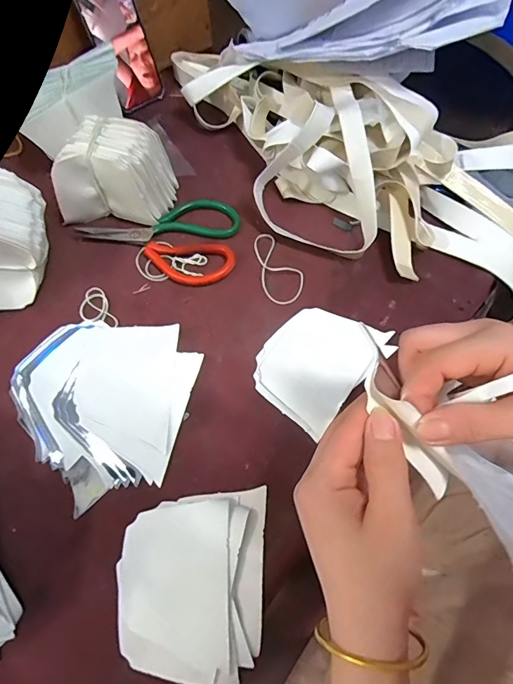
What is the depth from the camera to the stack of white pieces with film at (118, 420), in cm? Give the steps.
Edge pixels: (78, 323), (78, 517)
Physical span parallel to the image plane ≈ 18.1 cm
Apparent span = 517 - 323 = 194 px
Focal length ≈ 410 px
Depth = focal length · physical span / apparent span = 410 · 18.1 / 194 = 38.3 cm
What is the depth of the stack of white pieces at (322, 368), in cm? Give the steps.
Edge pixels: (353, 320), (280, 412)
Physical span parallel to the image plane ≈ 11.7 cm
Apparent span = √((353 - 280)² + (412 - 320)²) = 117 px
Depth = focal length · physical span / apparent span = 410 · 11.7 / 117 = 41.0 cm
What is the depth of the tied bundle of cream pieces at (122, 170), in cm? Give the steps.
Edge pixels: (51, 178), (176, 178)
Physical span parallel to the image plane ≈ 14.3 cm
Apparent span = 176 - 51 = 125 px
Depth = focal length · physical span / apparent span = 410 · 14.3 / 125 = 46.9 cm
